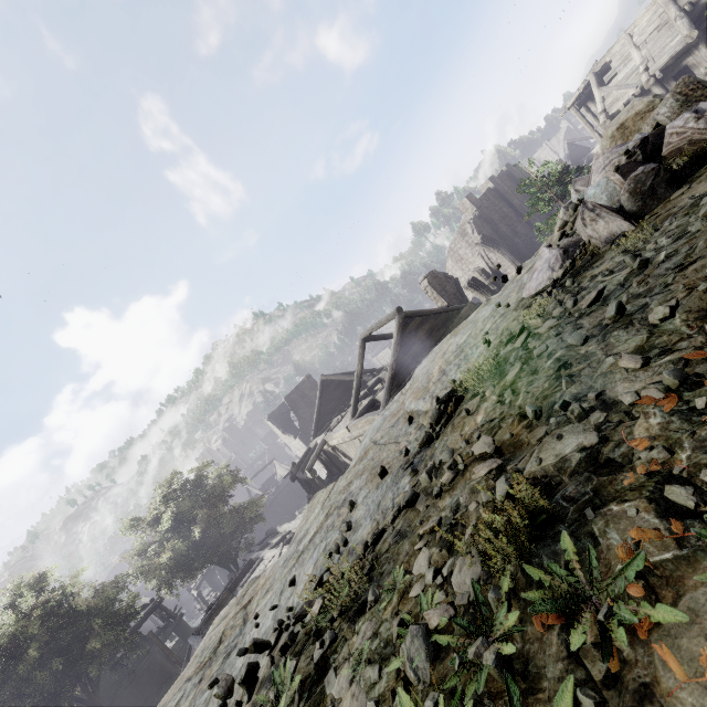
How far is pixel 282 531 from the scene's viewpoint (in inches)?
875

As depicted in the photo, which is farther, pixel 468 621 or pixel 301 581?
pixel 301 581

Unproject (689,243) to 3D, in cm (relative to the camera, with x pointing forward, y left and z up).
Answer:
(205, -195, 64)

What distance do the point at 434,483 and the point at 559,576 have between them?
1250mm

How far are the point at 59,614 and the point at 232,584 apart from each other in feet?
36.8

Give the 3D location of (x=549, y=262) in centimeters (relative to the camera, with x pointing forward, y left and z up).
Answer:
(371, -206, 96)

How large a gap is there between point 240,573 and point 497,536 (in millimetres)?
24037

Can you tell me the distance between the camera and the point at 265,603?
341 centimetres

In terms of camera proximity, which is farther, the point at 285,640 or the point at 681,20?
the point at 681,20

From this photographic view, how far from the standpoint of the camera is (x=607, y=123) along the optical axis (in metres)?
22.5

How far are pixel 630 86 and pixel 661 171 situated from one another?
27738mm

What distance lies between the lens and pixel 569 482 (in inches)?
53.5

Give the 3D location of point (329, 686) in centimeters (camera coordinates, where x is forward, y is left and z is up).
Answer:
(157, 11, -148)

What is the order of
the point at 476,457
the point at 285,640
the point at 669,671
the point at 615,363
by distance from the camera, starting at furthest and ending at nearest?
the point at 285,640 → the point at 476,457 → the point at 615,363 → the point at 669,671

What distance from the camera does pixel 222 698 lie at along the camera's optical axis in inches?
83.9

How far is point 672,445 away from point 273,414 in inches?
1693

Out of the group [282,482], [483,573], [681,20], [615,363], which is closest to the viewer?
[483,573]

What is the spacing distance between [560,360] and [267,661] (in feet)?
9.49

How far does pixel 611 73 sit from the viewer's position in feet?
77.6

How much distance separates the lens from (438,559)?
1.63 meters

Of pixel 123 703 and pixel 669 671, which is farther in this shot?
pixel 123 703

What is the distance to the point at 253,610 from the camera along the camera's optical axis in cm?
358

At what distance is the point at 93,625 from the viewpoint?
834 inches
